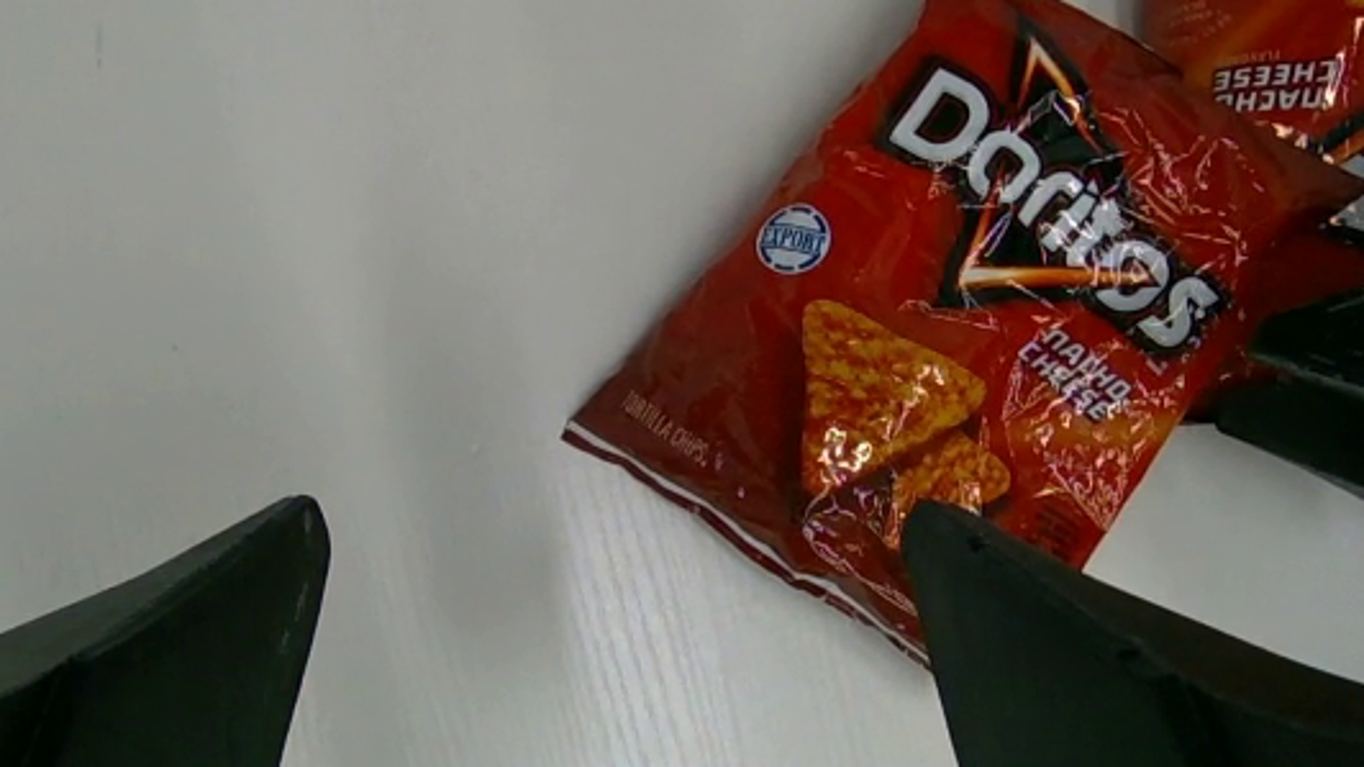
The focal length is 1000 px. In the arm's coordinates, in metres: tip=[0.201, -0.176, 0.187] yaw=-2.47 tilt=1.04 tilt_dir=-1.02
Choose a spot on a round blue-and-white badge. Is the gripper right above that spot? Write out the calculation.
Round blue-and-white badge: at (793, 242)
Spot straight below the gripper: (516, 544)
Error right in the image ≈ 0.084 m
Error up in the image ≈ 0.096 m
Image right, in the arm's axes = (cos(yaw), sin(yaw)) = (cos(-2.47), sin(-2.47)) = (-0.783, -0.622)
Image up, in the arm's axes = (-sin(yaw), cos(yaw)) = (0.622, -0.783)
Move = error right · image right + error up · image up = 0.084 · (-0.783, -0.622) + 0.096 · (0.622, -0.783) = (-0.006, -0.127) m
New position = tip + move = (0.201, -0.176) + (-0.006, -0.127) = (0.195, -0.303) m
Distance to move = √((-0.006)² + (-0.127)²) = 0.127 m
Lined up (within 0.02 m)? 0.127 ≥ 0.02, so no
